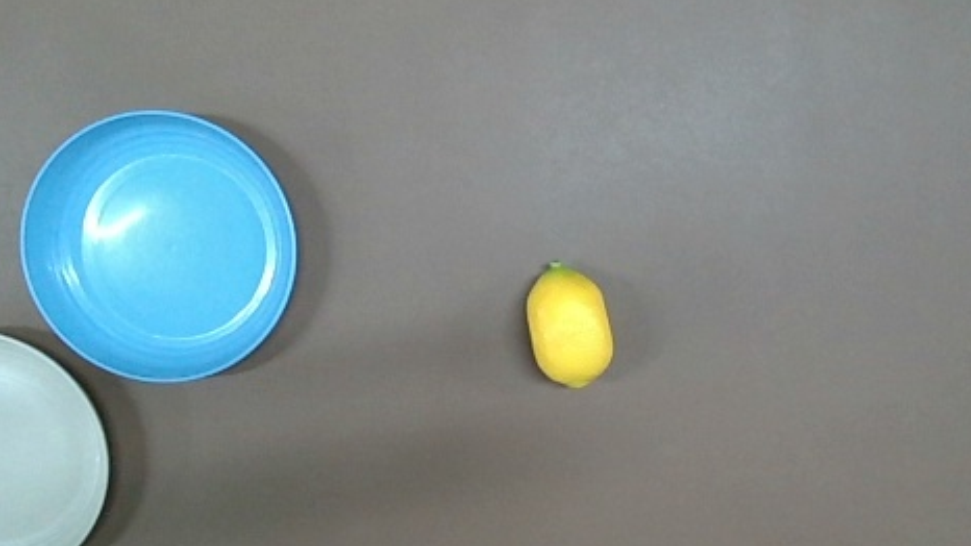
Is the blue plate at x=157, y=224 or the lemon wider in reality? the blue plate
Seen from the wrist camera, is moving the lemon toward the blue plate at x=157, y=224 a move to the right or to the left? left
